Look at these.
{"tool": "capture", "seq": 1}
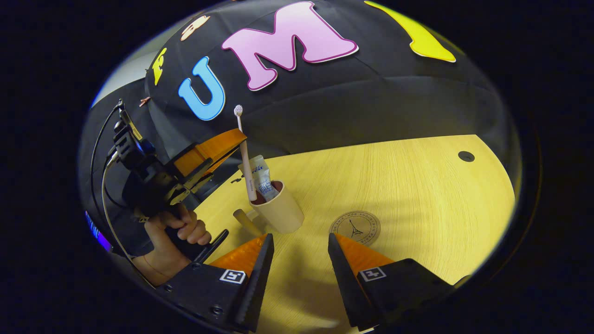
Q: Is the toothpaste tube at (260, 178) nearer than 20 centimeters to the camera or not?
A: No
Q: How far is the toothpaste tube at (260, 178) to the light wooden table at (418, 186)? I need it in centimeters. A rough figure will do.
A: 31 centimeters
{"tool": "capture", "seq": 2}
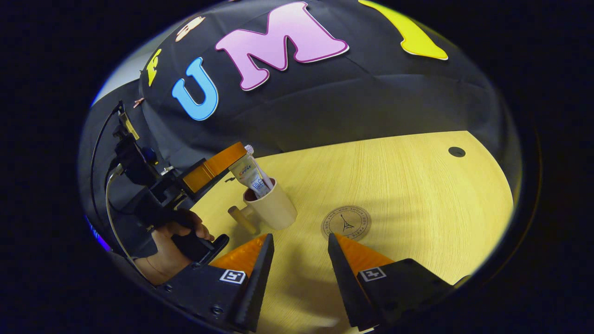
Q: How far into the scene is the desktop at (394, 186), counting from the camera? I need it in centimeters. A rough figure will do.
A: 25 centimeters
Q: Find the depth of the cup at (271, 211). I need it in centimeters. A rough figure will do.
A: 26 centimeters
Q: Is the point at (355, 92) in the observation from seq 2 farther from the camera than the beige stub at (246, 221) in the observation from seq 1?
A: Yes
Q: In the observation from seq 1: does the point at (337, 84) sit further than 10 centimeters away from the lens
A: Yes
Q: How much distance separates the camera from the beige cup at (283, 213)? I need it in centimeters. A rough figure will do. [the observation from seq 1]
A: 26 centimeters
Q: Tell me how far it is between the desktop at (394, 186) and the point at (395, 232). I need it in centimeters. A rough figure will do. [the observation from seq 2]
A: 12 centimeters
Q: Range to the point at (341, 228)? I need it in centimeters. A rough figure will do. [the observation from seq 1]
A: 23 centimeters
